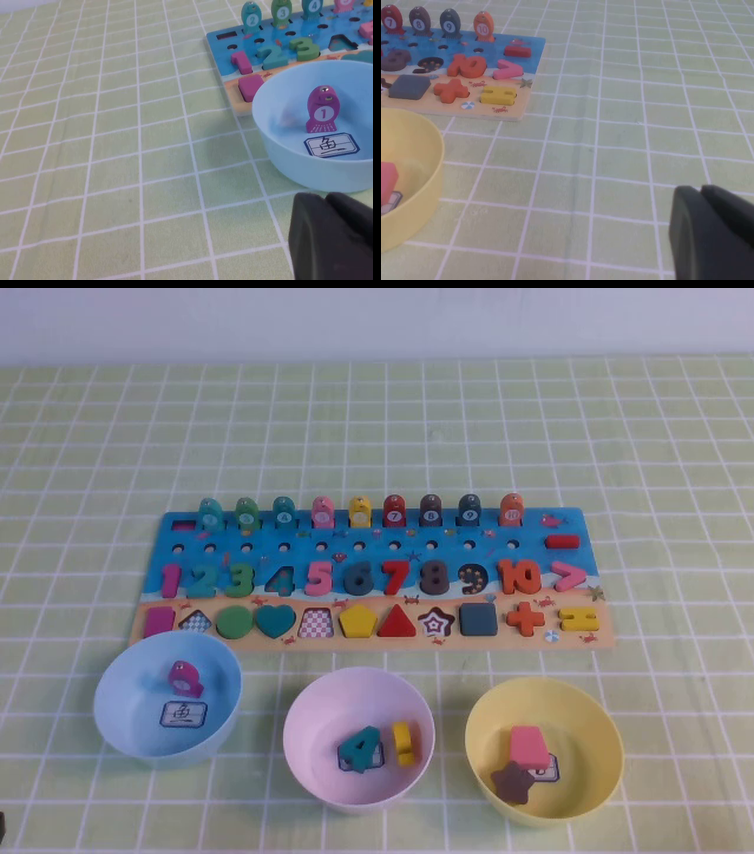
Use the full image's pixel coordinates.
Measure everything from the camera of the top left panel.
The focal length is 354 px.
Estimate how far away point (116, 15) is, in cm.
59.1
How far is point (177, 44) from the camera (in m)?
0.47
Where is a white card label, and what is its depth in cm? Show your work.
Location: (330, 146)
Edges: (307, 150), (355, 142)
Span in the image = sqrt((355 - 307)^2 + (150 - 142)^2) = 49 px
Real span ≈ 3.8 cm
Depth = focal length * real span / span in the image = 354 * 3.8 / 49 = 27.5 cm
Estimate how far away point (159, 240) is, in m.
0.26
